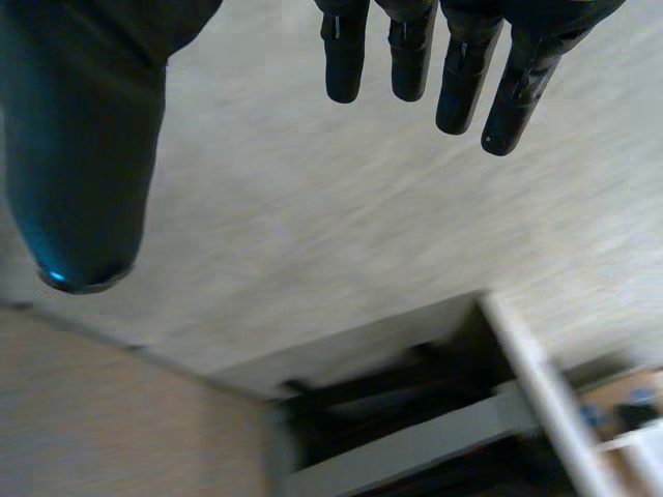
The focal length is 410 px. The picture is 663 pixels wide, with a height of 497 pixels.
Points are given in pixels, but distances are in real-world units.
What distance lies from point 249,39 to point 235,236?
1.193 feet

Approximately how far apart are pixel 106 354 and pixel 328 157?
0.677m

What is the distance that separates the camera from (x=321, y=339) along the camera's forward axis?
1.096 meters

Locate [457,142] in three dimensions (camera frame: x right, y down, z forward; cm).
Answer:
(22.4, -17.8, 70.6)

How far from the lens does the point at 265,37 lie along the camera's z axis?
54.4cm

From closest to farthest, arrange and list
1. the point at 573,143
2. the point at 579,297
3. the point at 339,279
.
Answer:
the point at 573,143, the point at 339,279, the point at 579,297

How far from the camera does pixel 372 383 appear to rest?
129.1 centimetres

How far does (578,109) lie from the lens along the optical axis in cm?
69.4

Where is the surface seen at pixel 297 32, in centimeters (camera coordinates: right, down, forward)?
(-4.0, -28.5, 54.4)

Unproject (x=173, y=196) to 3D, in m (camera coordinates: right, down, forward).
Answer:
(-0.266, -0.084, 0.701)

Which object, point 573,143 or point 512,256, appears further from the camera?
point 512,256

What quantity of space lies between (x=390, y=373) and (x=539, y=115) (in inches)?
34.71

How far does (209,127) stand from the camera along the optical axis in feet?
2.041

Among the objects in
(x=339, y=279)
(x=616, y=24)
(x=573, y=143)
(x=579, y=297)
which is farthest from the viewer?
(x=579, y=297)

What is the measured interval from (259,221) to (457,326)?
2.249ft

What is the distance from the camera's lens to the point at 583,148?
756 millimetres

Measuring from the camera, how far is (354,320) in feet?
3.468

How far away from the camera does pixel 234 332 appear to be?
1019 millimetres

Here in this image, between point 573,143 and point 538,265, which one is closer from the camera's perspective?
point 573,143

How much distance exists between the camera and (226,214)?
29.39 inches

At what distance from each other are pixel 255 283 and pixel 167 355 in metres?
0.363

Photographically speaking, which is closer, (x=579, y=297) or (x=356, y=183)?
(x=356, y=183)

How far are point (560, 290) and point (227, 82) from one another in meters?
0.996
